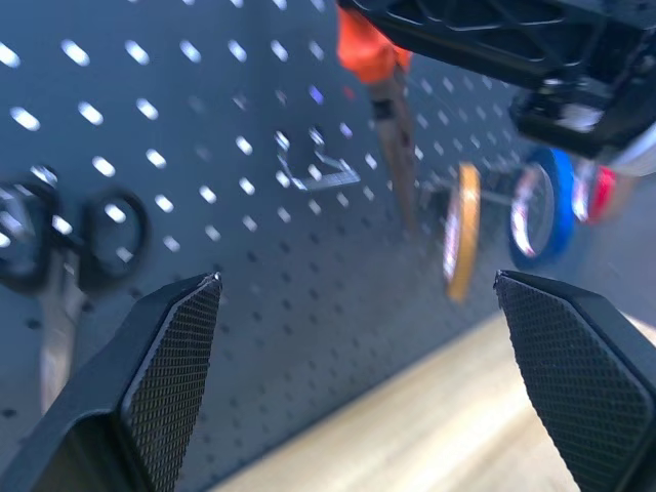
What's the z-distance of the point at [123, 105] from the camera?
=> 17.9 cm
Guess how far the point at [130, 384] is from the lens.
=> 6.0 cm
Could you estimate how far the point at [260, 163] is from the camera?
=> 22.7 cm
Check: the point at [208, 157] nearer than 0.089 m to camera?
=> No
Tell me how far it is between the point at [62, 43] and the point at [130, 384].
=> 16.1 cm
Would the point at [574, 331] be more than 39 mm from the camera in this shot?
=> Yes
